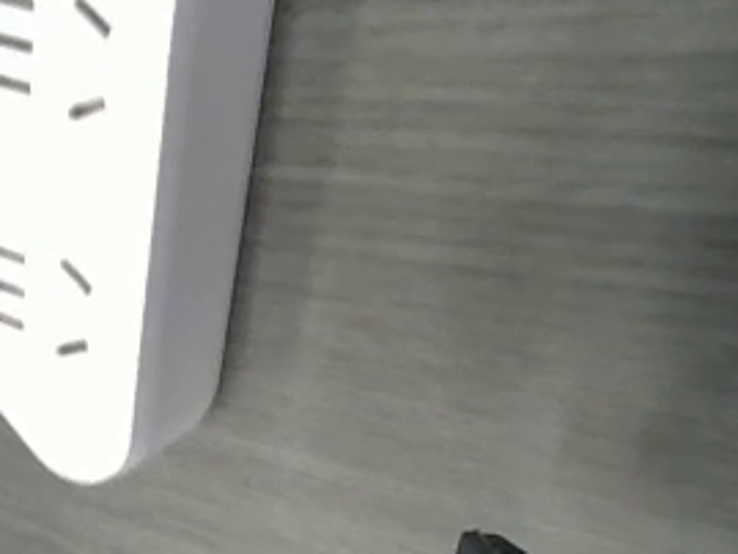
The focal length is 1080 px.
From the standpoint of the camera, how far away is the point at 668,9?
5.76 inches

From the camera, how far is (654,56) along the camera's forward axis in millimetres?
148

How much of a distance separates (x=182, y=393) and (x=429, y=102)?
0.222 feet

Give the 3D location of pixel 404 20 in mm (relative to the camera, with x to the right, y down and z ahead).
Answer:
(5, -37, 167)

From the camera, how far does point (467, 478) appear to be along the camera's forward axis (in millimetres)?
180

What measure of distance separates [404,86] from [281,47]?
2.4 cm

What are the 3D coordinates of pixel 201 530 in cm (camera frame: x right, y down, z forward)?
(-3.5, 5.3, 22.1)

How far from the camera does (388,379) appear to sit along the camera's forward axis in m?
0.18

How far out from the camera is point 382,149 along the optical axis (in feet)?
0.57

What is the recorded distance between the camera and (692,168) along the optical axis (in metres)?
0.15

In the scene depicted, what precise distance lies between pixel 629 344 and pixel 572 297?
0.035 feet

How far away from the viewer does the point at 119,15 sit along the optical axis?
15.8cm

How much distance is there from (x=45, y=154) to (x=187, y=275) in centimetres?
3.0

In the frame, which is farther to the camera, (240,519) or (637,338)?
(240,519)

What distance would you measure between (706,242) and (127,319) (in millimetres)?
88

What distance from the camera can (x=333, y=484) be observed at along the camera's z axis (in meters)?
0.20

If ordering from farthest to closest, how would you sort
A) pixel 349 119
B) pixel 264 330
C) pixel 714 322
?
pixel 264 330, pixel 349 119, pixel 714 322

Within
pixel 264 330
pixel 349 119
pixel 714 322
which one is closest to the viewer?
pixel 714 322

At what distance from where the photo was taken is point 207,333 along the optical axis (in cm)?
19.2

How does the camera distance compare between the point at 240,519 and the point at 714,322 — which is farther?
the point at 240,519

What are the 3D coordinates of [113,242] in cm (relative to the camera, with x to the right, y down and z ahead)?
(-4.1, -0.6, 17.1)

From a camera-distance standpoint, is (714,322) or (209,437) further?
(209,437)
